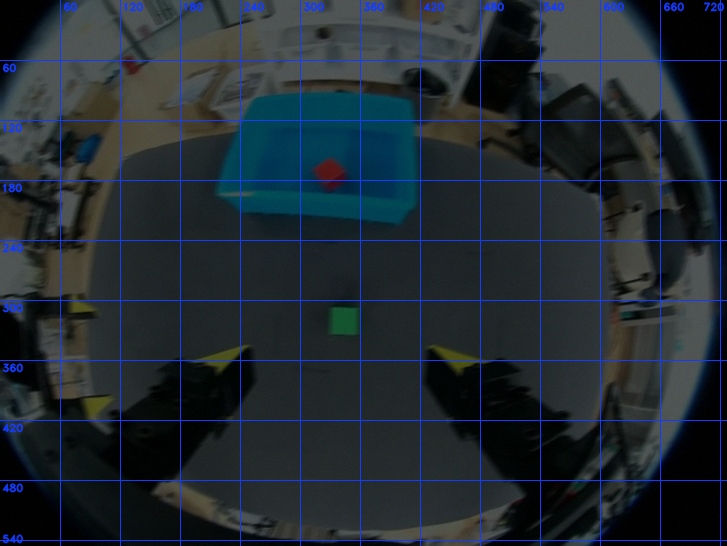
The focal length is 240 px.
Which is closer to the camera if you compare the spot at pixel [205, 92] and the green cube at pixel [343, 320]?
green cube at pixel [343, 320]

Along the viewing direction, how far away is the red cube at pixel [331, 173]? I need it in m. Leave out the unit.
0.279

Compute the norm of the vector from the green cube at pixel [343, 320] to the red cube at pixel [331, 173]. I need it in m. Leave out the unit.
0.174

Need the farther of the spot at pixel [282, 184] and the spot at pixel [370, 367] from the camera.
spot at pixel [282, 184]

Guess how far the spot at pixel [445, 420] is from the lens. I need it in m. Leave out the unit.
0.253

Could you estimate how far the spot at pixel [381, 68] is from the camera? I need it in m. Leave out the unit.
1.002

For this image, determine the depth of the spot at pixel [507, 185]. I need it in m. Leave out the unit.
0.310

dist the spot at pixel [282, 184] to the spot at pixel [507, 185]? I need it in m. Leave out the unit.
0.346

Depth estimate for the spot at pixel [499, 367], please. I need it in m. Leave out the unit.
0.073

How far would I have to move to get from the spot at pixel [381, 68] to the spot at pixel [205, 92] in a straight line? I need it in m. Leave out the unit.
1.016

